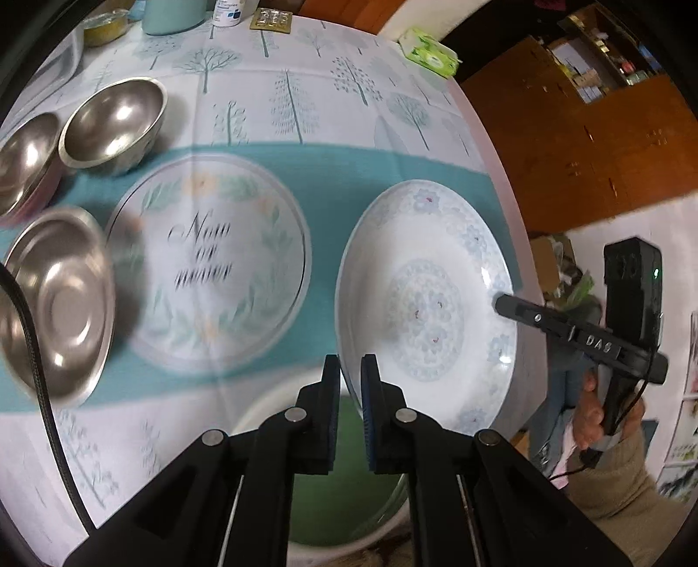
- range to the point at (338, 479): 22.3 centimetres
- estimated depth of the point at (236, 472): 6.4 centimetres
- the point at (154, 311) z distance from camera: 17.8 centimetres
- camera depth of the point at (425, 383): 16.7 centimetres
